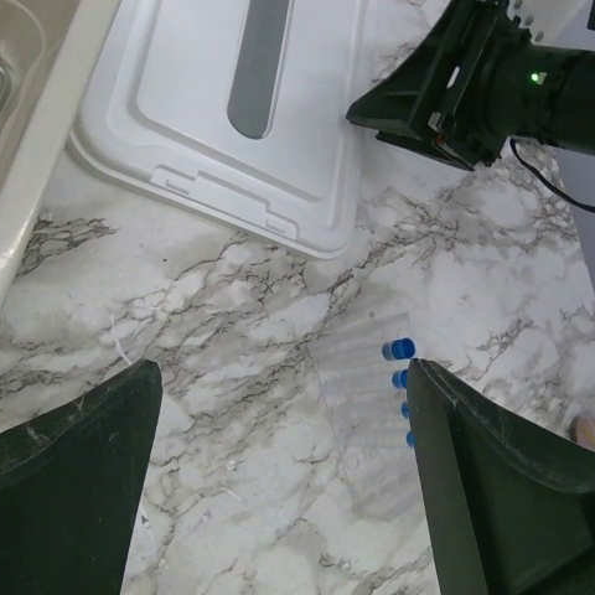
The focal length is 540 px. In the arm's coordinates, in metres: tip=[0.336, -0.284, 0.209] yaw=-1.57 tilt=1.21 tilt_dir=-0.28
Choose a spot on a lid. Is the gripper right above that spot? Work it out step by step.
Lid: at (228, 79)
Spot straight below the gripper: (93, 405)
Error right in the image ≈ 0.065 m
Error up in the image ≈ 0.225 m
Image right, in the arm's axes = (cos(yaw), sin(yaw)) = (cos(-1.57), sin(-1.57)) = (0.001, -1.000)
Image up, in the arm's axes = (-sin(yaw), cos(yaw)) = (1.000, 0.001)
Move = error right × image right + error up × image up = 0.065 × (0.001, -1.000) + 0.225 × (1.000, 0.001) = (0.225, -0.065) m
Goal = tip + move = (0.336, -0.284) + (0.225, -0.065) = (0.561, -0.349) m
Length of the move = √(0.225² + (-0.065)²) = 0.234 m
Lined up (within 0.02 m)? 0.234 ≥ 0.02, so no
